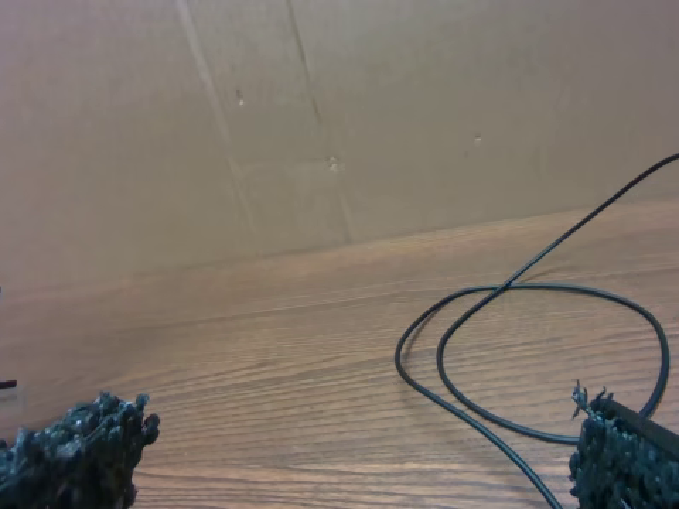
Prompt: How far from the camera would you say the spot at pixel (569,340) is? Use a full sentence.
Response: Relative to the camera, the spot at pixel (569,340) sits at a depth of 14.5 inches.

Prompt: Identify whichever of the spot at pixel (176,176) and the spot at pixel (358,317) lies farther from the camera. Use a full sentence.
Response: Between the spot at pixel (358,317) and the spot at pixel (176,176), the one that lies farther from the camera is the spot at pixel (176,176).

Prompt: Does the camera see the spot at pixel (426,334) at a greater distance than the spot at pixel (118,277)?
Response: no

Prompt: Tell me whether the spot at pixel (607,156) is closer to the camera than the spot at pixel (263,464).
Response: no

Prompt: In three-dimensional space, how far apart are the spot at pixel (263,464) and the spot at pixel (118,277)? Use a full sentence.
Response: Between the spot at pixel (263,464) and the spot at pixel (118,277), the distance is 21.6 inches.

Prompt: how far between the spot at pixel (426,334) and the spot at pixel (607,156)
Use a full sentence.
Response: Between the spot at pixel (426,334) and the spot at pixel (607,156), the distance is 13.0 inches.

